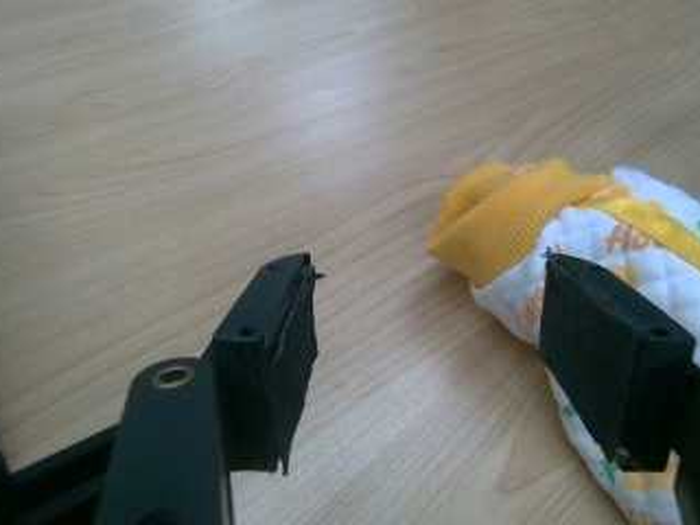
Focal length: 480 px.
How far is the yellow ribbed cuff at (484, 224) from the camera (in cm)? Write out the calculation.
True size ≈ 5.7 cm
Endpoints: (443, 261), (558, 159)
Apparent size = √((558 − 443)² + (261 − 159)²) = 154 px
Distance from the camera = focal length × true size ÷ apparent size = 480 × 5.7 ÷ 154 = 17.8 cm
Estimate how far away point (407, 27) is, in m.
0.353
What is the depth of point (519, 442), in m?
0.174
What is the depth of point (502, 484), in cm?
16.5
